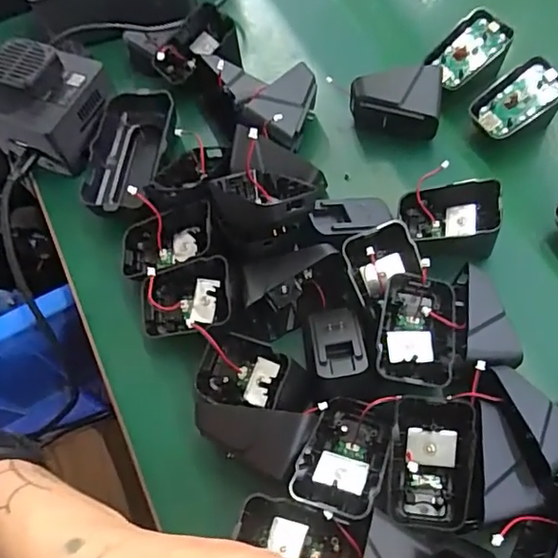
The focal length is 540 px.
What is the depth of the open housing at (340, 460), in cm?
30.4
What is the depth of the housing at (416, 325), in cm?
32.5
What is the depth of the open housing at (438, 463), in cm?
30.0
